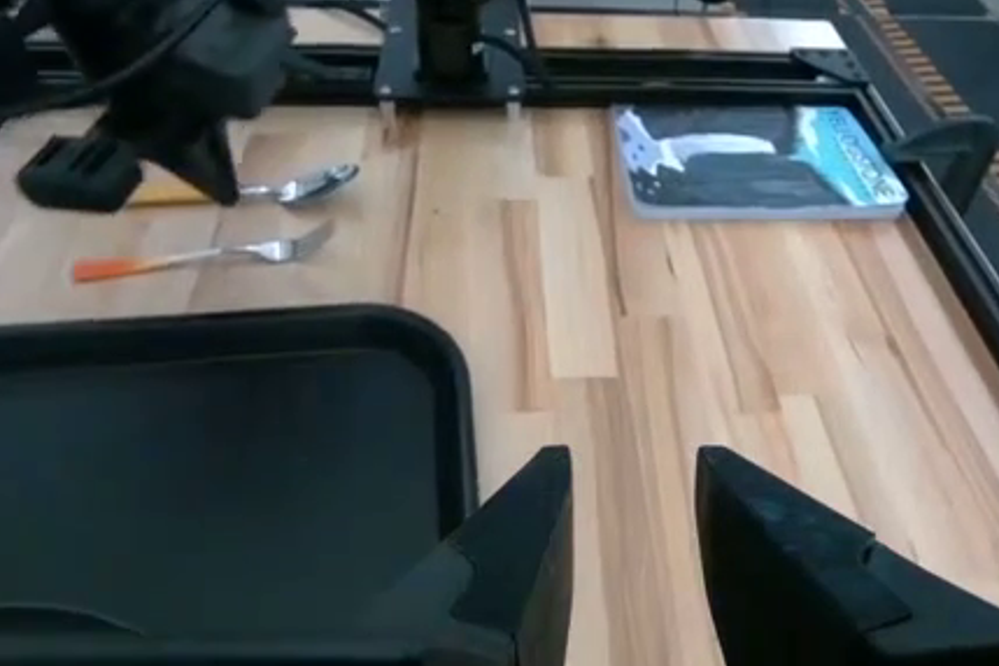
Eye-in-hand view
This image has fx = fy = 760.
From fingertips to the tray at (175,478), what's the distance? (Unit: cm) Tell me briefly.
The tray at (175,478) lies roughly 36.2 centimeters from the fingertips.
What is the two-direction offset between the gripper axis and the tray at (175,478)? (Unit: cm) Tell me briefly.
Shift 21.9 centimeters left and 14.8 centimeters down.
